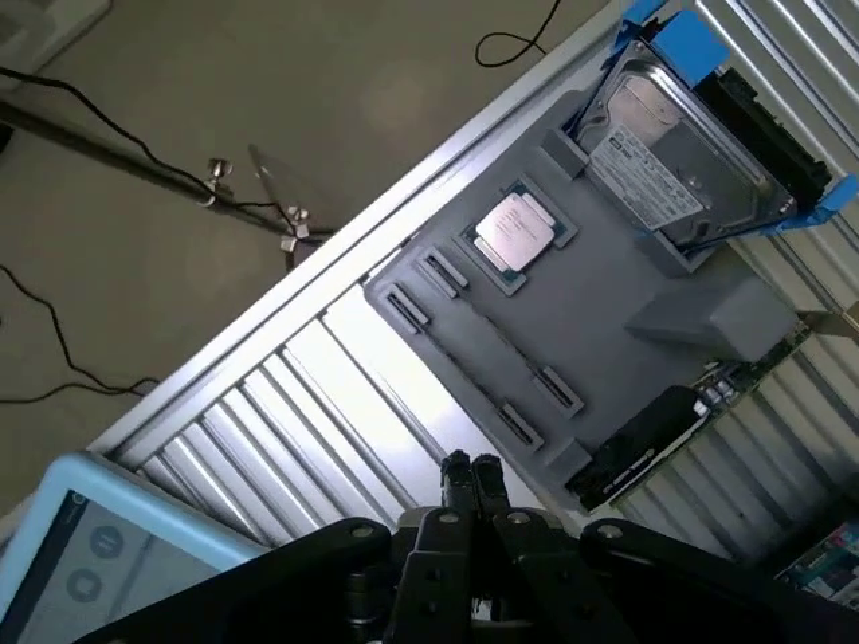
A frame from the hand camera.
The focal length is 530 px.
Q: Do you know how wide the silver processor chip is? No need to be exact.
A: 5 cm
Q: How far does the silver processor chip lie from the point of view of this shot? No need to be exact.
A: 35 cm
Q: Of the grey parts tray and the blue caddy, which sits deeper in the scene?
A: The grey parts tray
